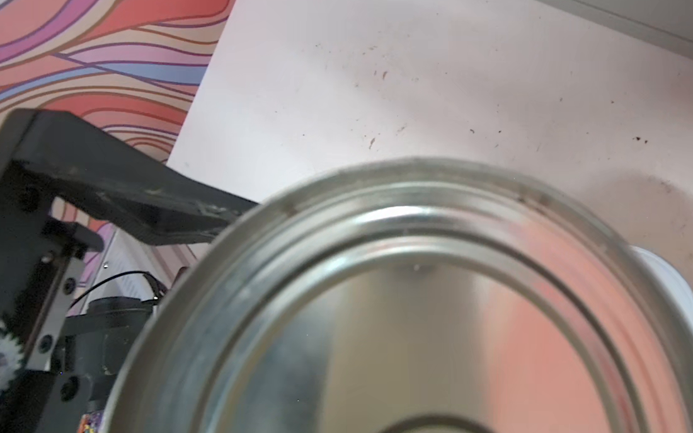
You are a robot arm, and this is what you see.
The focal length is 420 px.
far object point column 559, row 120 vs point column 135, row 167: point column 559, row 120
point column 458, row 62 z distance from camera (millimetres): 351
point column 458, row 62 distance from point column 135, row 167 (millimetres): 283
point column 621, row 17 distance from lens (millimetres): 246
camera range to point column 547, row 36 (millimetres): 299
more distant: point column 615, row 173 or point column 134, row 8: point column 134, row 8
3D dist point column 615, row 173 to point column 547, row 36 (millimetres): 115
